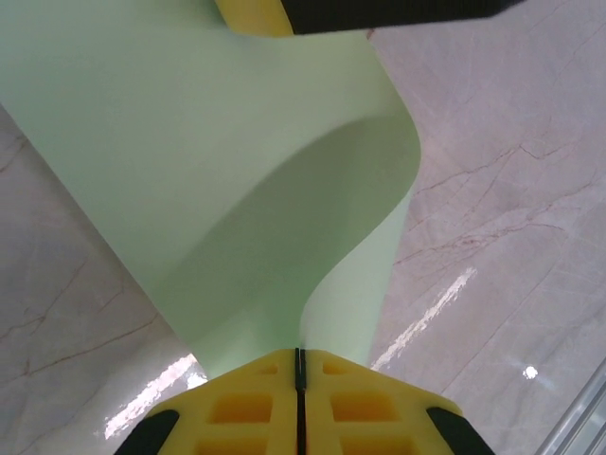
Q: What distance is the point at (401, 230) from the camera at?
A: 13.8 cm from the camera.
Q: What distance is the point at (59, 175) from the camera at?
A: 8.8 cm from the camera.
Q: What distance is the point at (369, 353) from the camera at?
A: 14.0 cm from the camera.
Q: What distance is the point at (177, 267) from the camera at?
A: 10.2 cm from the camera.
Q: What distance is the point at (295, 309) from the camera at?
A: 12.1 cm from the camera.
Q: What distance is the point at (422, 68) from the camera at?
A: 13.2 cm from the camera.
